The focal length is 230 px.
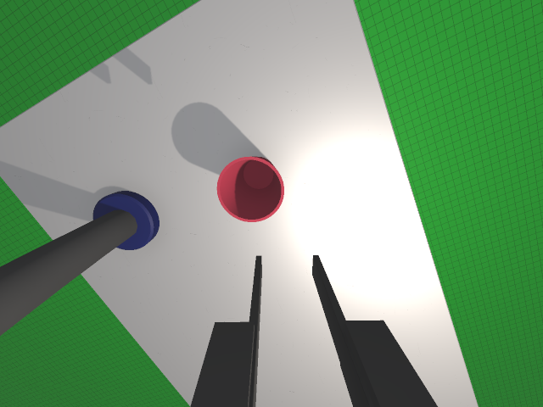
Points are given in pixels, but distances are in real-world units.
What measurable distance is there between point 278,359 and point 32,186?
499 millimetres

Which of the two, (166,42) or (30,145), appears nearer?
(166,42)

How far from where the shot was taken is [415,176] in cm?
99.1

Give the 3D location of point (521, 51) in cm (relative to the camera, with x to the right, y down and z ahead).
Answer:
(92.0, -56.1, 84.0)

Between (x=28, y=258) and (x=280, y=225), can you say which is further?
(x=280, y=225)

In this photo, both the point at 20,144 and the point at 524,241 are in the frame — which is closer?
the point at 20,144

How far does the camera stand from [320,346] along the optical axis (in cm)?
41.8

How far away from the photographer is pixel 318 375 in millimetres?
440

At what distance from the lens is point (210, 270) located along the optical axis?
37.6 centimetres

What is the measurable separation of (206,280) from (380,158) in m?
0.328

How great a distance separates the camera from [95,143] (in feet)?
1.048

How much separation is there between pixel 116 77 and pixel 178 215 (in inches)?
7.77

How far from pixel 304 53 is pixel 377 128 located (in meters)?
0.133

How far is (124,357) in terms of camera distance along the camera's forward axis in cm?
137.4

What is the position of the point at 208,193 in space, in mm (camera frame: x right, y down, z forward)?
(-93, -14, 336)

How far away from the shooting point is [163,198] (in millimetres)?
341

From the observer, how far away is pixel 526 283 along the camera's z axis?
113.3 centimetres

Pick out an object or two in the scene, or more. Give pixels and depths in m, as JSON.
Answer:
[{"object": "cup", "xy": [250, 189], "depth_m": 0.318}]
